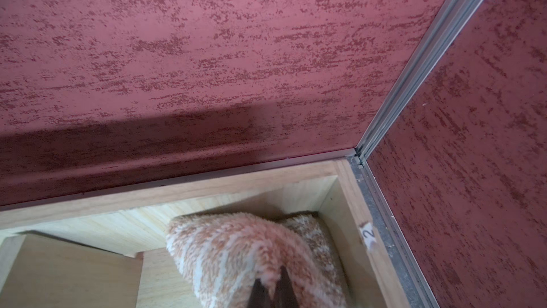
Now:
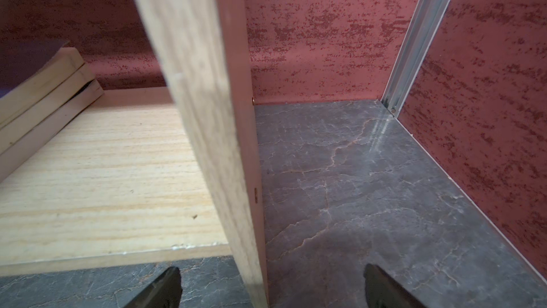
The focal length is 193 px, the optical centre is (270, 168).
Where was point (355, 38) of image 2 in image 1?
[339, 123]
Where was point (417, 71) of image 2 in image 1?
[380, 140]
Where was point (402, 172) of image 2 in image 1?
hidden
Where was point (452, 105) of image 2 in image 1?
[398, 176]
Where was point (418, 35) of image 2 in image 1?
[382, 123]
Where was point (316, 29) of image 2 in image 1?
[312, 122]
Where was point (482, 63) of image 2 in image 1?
[414, 163]
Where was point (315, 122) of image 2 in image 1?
hidden
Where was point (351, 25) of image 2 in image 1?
[337, 117]
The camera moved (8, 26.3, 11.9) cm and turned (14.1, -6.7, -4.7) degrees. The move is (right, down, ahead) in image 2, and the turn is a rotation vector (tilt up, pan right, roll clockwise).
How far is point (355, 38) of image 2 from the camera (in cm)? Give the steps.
In image 1: (339, 123)
Lens distortion: small, but non-square pixels can throw off triangulation
Depth ≈ 36.9 cm
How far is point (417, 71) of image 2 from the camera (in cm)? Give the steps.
In image 1: (380, 140)
Lens distortion: small, but non-square pixels can throw off triangulation
Depth ≈ 38.2 cm
